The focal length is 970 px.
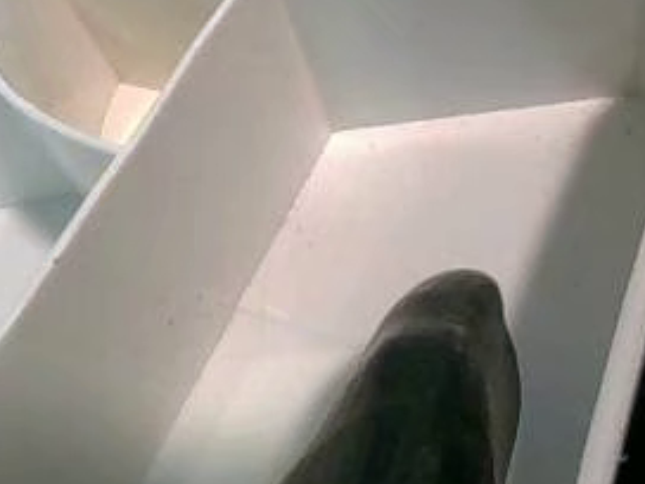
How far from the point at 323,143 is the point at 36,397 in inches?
2.41

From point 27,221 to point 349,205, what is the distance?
5.2cm

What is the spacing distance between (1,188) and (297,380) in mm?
62

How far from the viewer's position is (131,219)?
4.50 inches

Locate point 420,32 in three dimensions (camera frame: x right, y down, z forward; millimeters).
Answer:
(14, -29, 132)

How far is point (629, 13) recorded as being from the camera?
0.398 feet

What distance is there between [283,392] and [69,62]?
0.066 meters

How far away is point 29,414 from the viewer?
104 millimetres

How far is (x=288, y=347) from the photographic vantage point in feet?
0.420

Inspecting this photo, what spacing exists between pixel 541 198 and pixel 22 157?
7.7cm

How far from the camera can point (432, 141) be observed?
14.3 centimetres

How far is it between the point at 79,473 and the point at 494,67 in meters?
0.074

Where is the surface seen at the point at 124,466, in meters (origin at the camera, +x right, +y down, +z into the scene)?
(-0.022, 0.026, 0.120)

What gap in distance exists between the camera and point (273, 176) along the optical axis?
0.459 feet

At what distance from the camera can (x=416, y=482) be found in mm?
64

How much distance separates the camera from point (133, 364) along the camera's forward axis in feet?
0.389

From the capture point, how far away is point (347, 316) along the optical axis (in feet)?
0.420

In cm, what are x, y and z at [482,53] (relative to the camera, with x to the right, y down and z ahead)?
(2.2, -2.6, 13.3)
